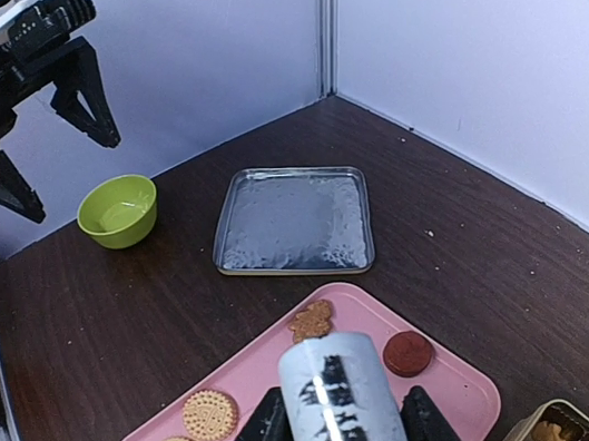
(1) Is the tan cookie at pixel (209, 414) within 55 cm of the gripper's fingertips, taking the shortest straight path?
Solution: yep
(2) In this photo, with respect to the pink tray at pixel (464, 393), does the tan cookie at pixel (209, 414) appear left or right?
Solution: left
(3) If the robot picked up the silver tray at pixel (292, 221), which horizontal direction would it need to carry it to reach the pink tray at pixel (464, 393)?
Solution: right
(4) Moving the silver tray at pixel (292, 221) so it sits at the tan cookie at pixel (209, 414): farther from the camera, or closer to the camera?
Solution: closer
(5) Moving the pink tray at pixel (464, 393) so it sits at the silver tray at pixel (292, 221): farther from the camera, or closer to the camera?
Solution: farther
